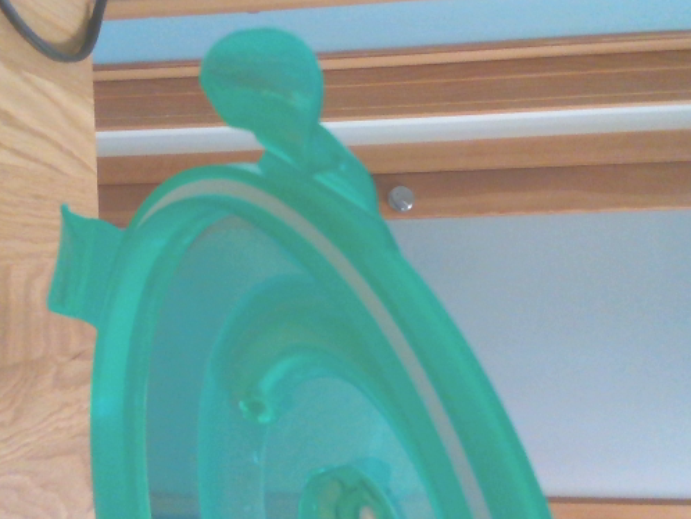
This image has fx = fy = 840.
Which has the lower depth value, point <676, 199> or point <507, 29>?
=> point <507, 29>
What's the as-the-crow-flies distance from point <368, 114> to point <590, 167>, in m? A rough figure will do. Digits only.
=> 0.7
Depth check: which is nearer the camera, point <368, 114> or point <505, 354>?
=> point <368, 114>
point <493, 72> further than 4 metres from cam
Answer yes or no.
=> No.
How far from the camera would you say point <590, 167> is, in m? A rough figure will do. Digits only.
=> 2.3
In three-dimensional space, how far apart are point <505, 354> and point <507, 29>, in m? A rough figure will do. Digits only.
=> 1.0
